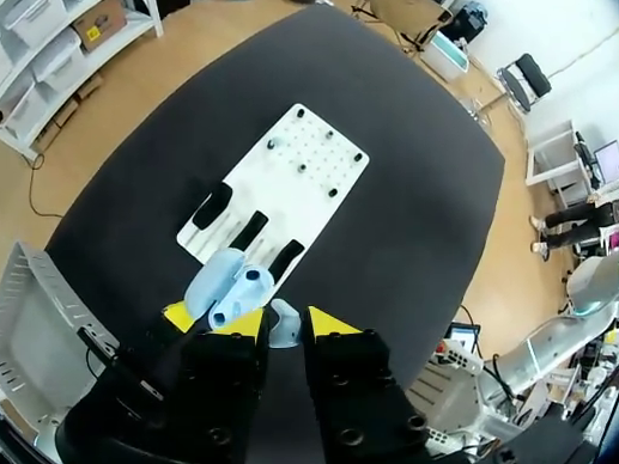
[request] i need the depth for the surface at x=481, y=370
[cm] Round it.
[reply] Its depth is about 43 cm.
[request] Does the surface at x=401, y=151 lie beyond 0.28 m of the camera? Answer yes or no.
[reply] yes
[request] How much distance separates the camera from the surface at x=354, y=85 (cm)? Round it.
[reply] Somewhere near 44 cm.
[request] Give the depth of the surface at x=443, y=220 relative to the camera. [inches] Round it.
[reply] The surface at x=443, y=220 sits about 18 in away.
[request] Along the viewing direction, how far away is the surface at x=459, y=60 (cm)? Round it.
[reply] Approximately 152 cm.
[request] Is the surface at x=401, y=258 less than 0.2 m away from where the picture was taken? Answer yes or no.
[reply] no
